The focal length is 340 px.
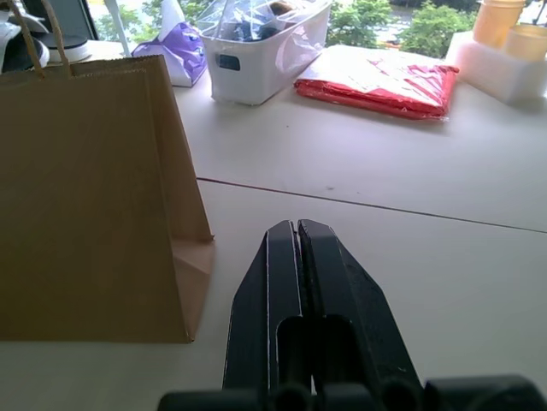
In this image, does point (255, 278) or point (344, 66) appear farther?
point (344, 66)

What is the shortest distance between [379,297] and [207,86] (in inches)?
19.43

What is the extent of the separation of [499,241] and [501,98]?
0.967 ft

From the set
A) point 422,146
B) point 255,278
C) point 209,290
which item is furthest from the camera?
point 422,146

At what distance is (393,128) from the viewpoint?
0.417 metres

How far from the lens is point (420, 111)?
43.2 centimetres

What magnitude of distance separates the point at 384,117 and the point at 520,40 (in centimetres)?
21.5

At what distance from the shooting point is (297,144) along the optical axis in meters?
0.391

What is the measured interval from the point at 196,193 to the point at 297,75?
34.0 cm

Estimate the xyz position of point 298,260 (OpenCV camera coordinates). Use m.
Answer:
(0.007, 0.013, 0.078)

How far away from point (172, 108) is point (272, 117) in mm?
267

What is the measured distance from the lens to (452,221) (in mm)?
300

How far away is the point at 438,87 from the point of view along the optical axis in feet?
1.491

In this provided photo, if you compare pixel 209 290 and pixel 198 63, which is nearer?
pixel 209 290

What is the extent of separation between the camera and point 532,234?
289 mm

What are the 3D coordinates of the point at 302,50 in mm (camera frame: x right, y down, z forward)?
(54, -223, 494)

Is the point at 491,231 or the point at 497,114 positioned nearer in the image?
the point at 491,231

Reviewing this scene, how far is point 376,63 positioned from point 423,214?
291mm

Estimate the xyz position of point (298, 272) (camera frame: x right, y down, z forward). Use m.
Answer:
(0.007, 0.015, 0.073)

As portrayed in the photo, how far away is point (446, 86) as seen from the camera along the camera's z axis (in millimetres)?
467

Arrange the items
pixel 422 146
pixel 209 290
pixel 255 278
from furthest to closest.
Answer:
pixel 422 146 > pixel 209 290 > pixel 255 278

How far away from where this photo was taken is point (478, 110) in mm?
449

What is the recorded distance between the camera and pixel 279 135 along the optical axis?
1.326ft
